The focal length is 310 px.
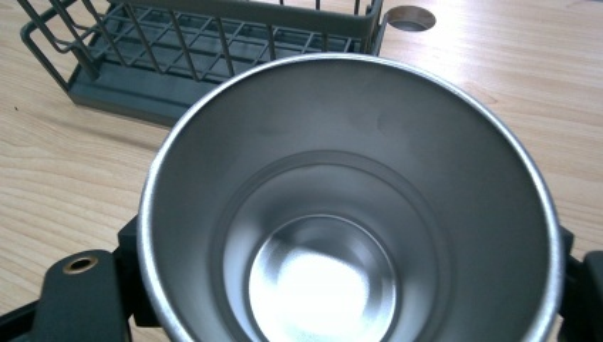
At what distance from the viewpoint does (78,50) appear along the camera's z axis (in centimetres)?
22.4

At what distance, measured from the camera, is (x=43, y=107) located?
25.2 cm

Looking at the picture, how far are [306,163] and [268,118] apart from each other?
0.86 inches

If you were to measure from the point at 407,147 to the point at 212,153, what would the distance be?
50mm

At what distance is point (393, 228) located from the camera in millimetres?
101

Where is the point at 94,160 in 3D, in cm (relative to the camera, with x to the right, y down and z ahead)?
(-14.8, -0.7, 22.0)

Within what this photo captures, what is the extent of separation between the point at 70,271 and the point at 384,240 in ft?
0.289

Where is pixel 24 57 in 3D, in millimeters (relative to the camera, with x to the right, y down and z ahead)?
(-263, -107, 293)

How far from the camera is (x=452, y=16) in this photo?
31.0cm

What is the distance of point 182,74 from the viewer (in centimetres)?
23.0

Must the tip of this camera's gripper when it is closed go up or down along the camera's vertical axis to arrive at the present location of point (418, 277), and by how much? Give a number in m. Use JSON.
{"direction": "down", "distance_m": 0.025}

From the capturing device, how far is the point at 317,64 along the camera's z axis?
7.3cm

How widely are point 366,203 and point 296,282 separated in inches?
1.54

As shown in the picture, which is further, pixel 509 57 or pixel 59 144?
pixel 509 57

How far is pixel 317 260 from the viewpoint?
0.116 meters

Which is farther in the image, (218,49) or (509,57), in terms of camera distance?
(509,57)

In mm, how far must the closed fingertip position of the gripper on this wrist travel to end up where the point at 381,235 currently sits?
26

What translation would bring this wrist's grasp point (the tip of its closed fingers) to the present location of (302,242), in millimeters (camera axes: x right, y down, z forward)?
(-8, 21, 6)

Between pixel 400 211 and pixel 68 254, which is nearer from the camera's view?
pixel 400 211

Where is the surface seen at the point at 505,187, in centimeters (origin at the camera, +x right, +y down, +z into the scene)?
(4.0, 0.3, 6.0)

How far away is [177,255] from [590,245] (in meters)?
0.221

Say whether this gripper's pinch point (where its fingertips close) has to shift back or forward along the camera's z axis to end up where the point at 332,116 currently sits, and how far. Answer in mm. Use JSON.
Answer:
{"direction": "back", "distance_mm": 28}

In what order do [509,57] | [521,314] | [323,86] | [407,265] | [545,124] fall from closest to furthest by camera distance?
1. [521,314]
2. [323,86]
3. [407,265]
4. [545,124]
5. [509,57]

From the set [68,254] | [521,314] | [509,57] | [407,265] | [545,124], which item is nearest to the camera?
[521,314]

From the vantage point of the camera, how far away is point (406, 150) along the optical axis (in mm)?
82

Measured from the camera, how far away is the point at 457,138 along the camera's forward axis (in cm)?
6.9

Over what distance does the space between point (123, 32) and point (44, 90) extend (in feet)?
0.306
